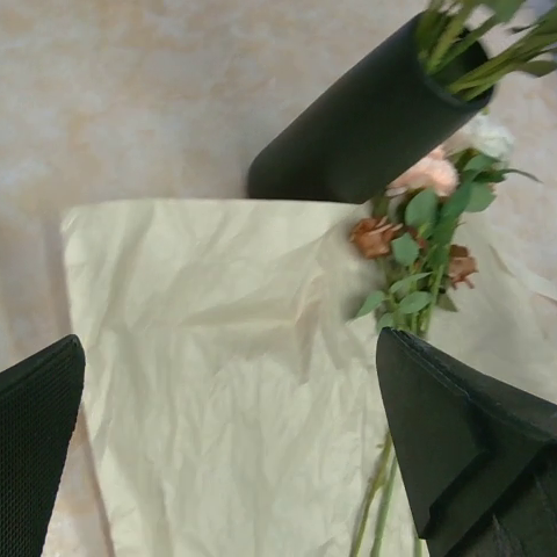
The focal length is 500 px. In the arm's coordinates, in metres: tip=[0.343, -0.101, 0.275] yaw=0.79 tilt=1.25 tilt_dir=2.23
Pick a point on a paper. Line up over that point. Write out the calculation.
Paper: pixel (219, 287)
Where the gripper would land: (116, 410)
Gap right in the image ~ 0.065 m
Gap up in the image ~ 0.092 m
Image right, in the arm's axes = (cos(yaw), sin(yaw)) = (cos(0.79), sin(0.79)) = (0.704, 0.710)
Image up, in the arm's axes = (-sin(yaw), cos(yaw)) = (-0.710, 0.704)
Move = gap right * image right + gap up * image up = 0.065 * (0.704, 0.710) + 0.092 * (-0.710, 0.704) = (-0.020, 0.111) m
Target = tip + move = (0.343, -0.101) + (-0.020, 0.111) = (0.323, 0.010) m
Distance to move = sqrt((-0.020)**2 + 0.111**2) = 0.113 m
Lined up to begin with (within 0.02 m)? 0.113 >= 0.02, so no
